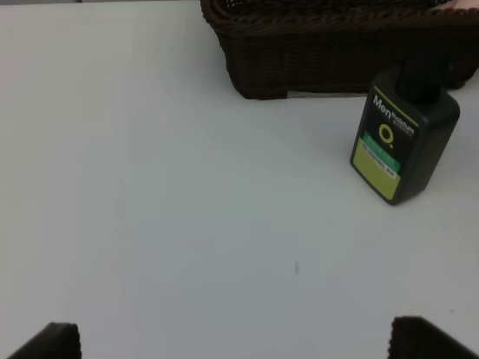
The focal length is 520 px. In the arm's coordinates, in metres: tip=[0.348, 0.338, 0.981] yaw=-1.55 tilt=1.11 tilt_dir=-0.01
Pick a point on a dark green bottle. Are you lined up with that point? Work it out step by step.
Dark green bottle: at (410, 116)
Spot straight below the gripper: below the image
Error right in the image ≈ 0.138 m
Error up in the image ≈ 0.226 m
Image right, in the arm's axes = (cos(yaw), sin(yaw)) = (cos(-1.55), sin(-1.55)) = (0.021, -1.000)
Image up, in the arm's axes = (-sin(yaw), cos(yaw)) = (1.000, 0.021)
Move = error right × image right + error up × image up = 0.138 × (0.021, -1.000) + 0.226 × (1.000, 0.021) = (0.229, -0.133) m
Target = tip + move = (0.348, 0.338) + (0.229, -0.133) = (0.577, 0.205) m
Distance to move = √(0.229² + (-0.133)²) = 0.265 m
Lined up (within 0.02 m)? 0.265 ≥ 0.02, so no
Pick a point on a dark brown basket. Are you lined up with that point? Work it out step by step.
Dark brown basket: at (283, 44)
Spot straight below the gripper: below the image
Error right in the image ≈ 0.063 m
Error up in the image ≈ 0.347 m
Image right, in the arm's axes = (cos(yaw), sin(yaw)) = (cos(-1.55), sin(-1.55)) = (0.021, -1.000)
Image up, in the arm's axes = (-sin(yaw), cos(yaw)) = (1.000, 0.021)
Move = error right × image right + error up × image up = 0.063 × (0.021, -1.000) + 0.347 × (1.000, 0.021) = (0.348, -0.056) m
Target = tip + move = (0.348, 0.338) + (0.348, -0.056) = (0.696, 0.282) m
Distance to move = √(0.348² + (-0.056)²) = 0.352 m
Lined up (within 0.02 m)? 0.352 ≥ 0.02, so no
